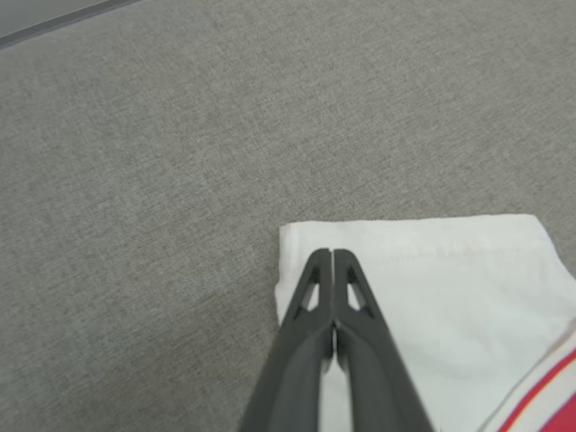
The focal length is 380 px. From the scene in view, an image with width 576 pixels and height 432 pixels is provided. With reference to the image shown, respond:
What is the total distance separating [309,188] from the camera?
0.154 metres

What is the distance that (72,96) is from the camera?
0.160 m

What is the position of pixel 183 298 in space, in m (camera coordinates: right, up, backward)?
(-0.037, -0.030, -0.138)

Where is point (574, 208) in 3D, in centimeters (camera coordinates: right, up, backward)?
(14.2, 0.4, -16.6)

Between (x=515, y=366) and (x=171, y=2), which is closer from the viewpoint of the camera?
(x=515, y=366)

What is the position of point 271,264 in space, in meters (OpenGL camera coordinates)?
(-0.006, -0.019, -0.143)

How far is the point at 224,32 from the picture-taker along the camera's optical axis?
17.6cm

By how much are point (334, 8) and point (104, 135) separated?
0.121 metres

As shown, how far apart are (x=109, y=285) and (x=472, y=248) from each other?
0.139m

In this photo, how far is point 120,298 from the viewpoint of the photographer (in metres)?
0.137

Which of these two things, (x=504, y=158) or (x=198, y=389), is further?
(x=504, y=158)

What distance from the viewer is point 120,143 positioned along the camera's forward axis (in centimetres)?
15.5

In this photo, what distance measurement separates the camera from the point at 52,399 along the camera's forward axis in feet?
0.415

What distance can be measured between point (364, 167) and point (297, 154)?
0.029 m

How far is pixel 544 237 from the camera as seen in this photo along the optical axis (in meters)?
0.147

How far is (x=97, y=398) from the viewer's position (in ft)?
0.418

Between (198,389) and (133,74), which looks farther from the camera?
(133,74)

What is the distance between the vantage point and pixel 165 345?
5.24 inches

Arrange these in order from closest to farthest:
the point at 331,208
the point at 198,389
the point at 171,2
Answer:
the point at 198,389, the point at 331,208, the point at 171,2

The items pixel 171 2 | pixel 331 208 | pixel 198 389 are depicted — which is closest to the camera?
pixel 198 389

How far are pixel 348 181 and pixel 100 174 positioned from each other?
95mm

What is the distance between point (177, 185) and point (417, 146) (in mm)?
104

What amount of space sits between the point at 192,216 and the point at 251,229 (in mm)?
22
